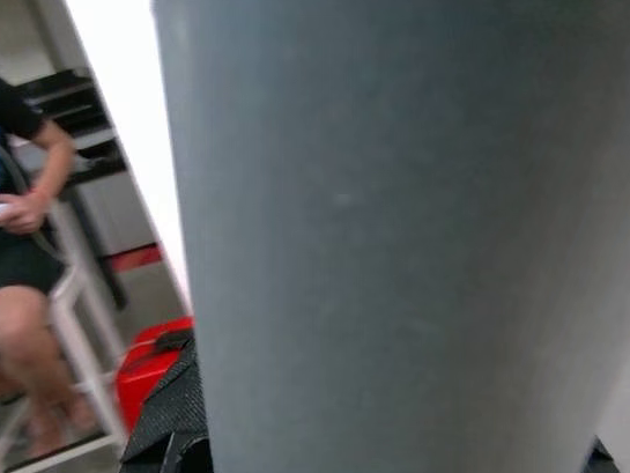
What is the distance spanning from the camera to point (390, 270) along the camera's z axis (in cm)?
4.6

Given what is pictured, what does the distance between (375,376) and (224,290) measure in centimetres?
2.1

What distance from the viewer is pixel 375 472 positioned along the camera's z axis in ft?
0.19

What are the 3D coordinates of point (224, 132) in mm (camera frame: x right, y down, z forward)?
(-9, -11, 48)

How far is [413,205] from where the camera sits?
0.05 metres

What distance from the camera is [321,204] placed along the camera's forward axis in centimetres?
4.8

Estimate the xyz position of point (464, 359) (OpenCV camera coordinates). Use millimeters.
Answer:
(16, 13, 52)

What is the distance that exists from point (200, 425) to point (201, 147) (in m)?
0.04

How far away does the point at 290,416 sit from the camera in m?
0.06

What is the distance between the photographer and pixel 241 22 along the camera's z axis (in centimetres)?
4.3

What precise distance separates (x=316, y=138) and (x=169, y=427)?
0.05m

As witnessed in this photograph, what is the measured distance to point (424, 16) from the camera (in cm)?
4.0

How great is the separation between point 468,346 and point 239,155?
3.2cm

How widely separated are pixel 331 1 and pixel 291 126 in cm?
1.2

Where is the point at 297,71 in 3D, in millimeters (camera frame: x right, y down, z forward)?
(-2, -15, 43)

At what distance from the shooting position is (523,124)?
0.143ft

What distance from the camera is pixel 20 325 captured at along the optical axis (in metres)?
0.99
